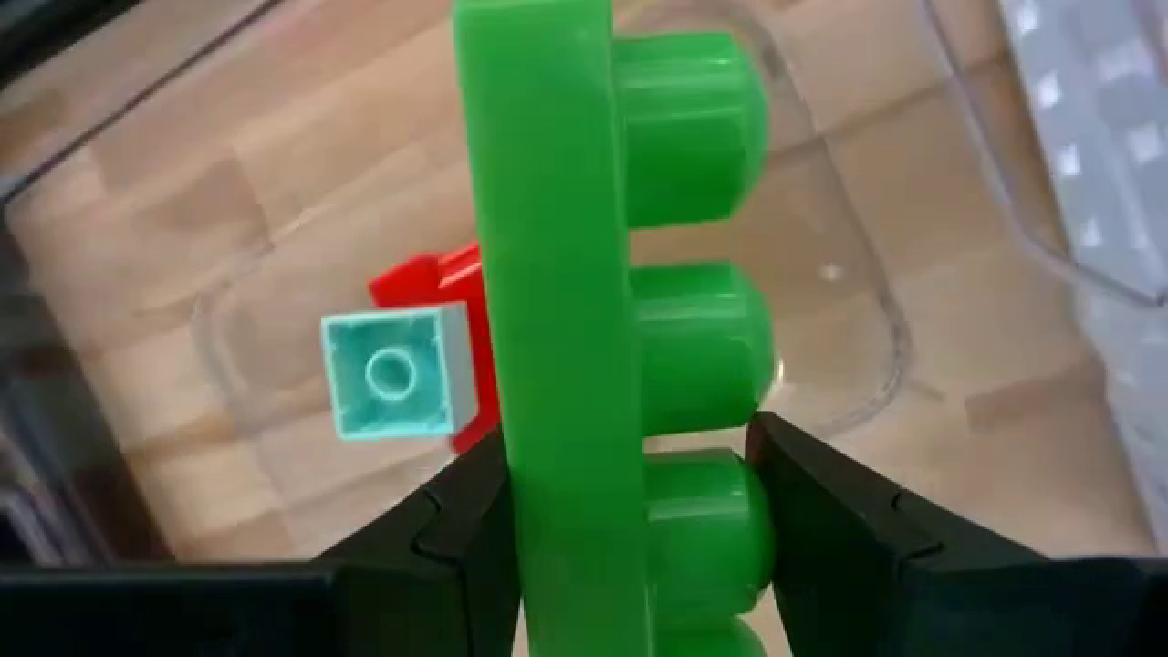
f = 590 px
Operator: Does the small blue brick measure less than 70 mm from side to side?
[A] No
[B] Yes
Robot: [B]
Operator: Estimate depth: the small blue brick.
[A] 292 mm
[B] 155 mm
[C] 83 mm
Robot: [B]
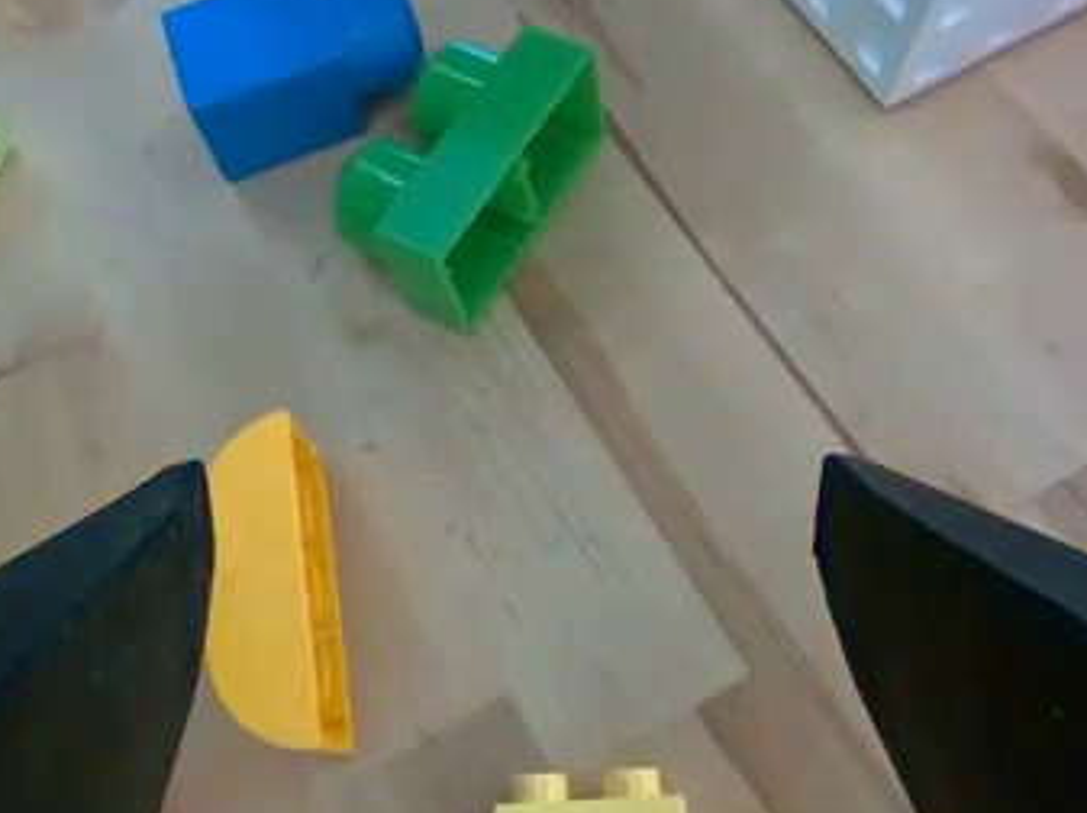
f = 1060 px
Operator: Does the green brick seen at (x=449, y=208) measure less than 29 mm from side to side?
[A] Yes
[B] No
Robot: [B]
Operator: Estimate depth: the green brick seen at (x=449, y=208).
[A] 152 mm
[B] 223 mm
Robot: [B]
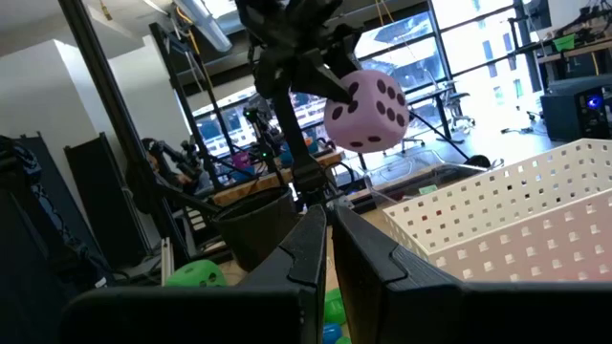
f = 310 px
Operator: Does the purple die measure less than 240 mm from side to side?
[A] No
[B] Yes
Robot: [B]
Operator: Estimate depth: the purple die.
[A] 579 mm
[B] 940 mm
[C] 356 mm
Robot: [C]
